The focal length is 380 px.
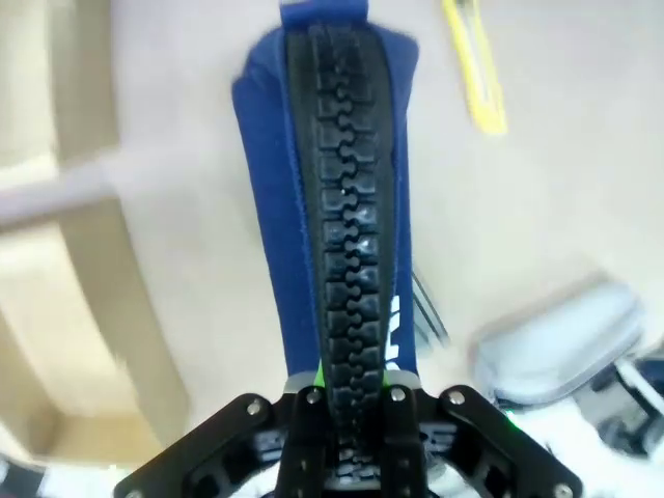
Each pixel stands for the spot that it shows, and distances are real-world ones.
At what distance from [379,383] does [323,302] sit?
0.036 meters

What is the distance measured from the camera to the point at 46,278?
266 mm

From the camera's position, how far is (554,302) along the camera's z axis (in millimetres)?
349

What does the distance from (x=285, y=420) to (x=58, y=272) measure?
0.885 ft

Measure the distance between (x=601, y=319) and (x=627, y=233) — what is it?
0.353 ft

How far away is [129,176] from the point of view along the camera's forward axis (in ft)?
0.806

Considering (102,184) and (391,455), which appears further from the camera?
(102,184)

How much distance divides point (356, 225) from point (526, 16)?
0.270 m

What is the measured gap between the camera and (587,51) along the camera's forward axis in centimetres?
24.2

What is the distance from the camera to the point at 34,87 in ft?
0.471

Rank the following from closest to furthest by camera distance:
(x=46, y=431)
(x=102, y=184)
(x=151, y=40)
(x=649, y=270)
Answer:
1. (x=151, y=40)
2. (x=102, y=184)
3. (x=46, y=431)
4. (x=649, y=270)

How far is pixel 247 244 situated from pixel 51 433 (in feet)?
1.059

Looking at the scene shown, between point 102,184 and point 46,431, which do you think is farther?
point 46,431

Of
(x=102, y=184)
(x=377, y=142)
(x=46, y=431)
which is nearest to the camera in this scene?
(x=377, y=142)

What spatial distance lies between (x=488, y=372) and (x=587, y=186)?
0.207 meters

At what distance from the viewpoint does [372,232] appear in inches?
4.01

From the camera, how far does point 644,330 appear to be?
40.8 cm

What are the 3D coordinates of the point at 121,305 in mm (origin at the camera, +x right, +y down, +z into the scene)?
(-152, 36, 239)

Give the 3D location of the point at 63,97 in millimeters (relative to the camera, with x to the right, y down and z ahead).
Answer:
(-152, -90, 158)

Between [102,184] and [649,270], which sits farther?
[649,270]

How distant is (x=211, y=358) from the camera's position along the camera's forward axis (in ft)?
1.054

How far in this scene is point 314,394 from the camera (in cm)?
12.9

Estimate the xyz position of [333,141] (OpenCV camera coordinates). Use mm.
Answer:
(0, -30, 93)
